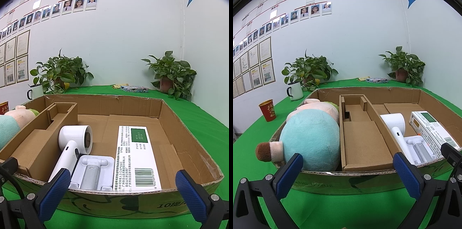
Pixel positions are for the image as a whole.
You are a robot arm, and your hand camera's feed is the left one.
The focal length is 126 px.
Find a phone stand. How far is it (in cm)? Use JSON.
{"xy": [93, 171], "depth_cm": 18.2}
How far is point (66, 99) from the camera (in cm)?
41.1
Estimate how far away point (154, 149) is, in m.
0.272
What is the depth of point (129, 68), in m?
1.063
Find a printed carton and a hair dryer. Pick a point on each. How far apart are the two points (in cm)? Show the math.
Printed carton: pixel (138, 157), depth ~ 19.5 cm
Hair dryer: pixel (74, 142), depth ~ 21.1 cm
Difference across the image ~ 11.1 cm
Depth difference = 21.1 - 19.5 = 1.6 cm
Total distance = sqrt(difference across the image**2 + depth difference**2) = sqrt(11.1**2 + 1.6**2) = 11.2 cm
